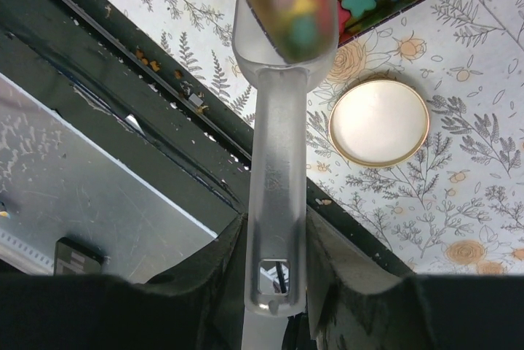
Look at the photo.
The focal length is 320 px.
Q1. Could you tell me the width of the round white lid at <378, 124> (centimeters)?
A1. Close to 8.5 cm.

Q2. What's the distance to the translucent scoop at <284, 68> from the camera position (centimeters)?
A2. 16.0 cm from the camera.

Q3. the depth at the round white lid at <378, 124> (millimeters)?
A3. 283 mm, roughly.

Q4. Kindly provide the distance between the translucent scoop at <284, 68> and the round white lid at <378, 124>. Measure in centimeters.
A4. About 15.1 cm, straight-line.

